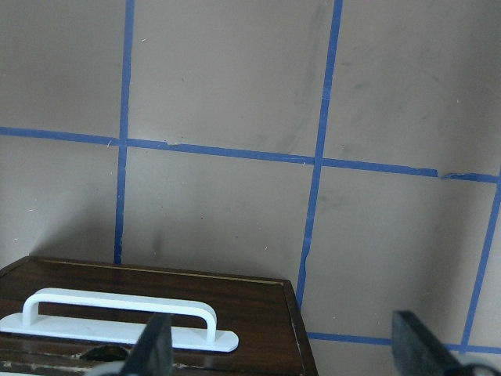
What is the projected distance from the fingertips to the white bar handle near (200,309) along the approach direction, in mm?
153 millimetres
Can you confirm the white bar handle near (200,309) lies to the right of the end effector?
No
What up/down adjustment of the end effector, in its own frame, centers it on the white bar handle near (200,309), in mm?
Down 62 millimetres
